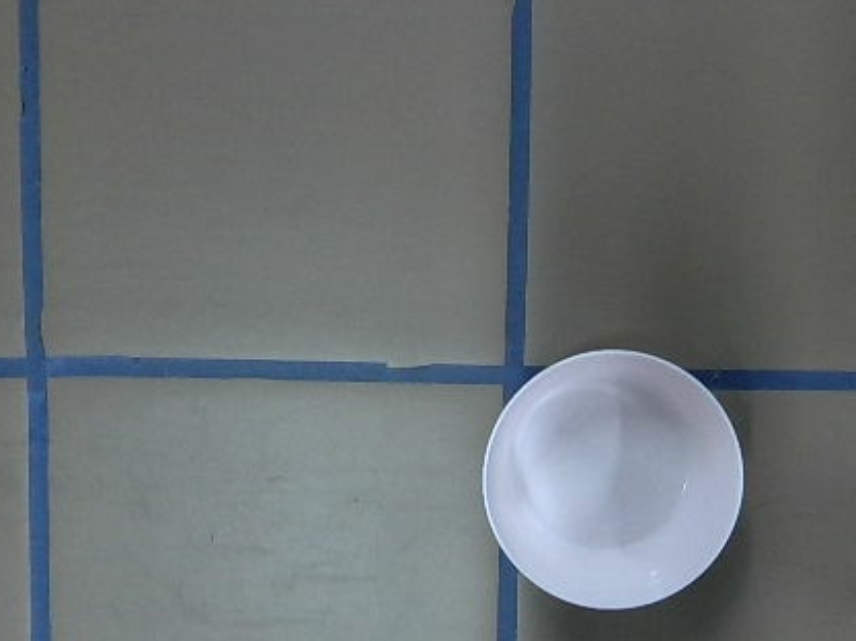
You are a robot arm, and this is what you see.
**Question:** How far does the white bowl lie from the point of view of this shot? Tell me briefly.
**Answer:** Estimated at 0.481 m.

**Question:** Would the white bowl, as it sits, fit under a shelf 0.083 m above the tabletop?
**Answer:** yes

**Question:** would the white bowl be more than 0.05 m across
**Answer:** yes

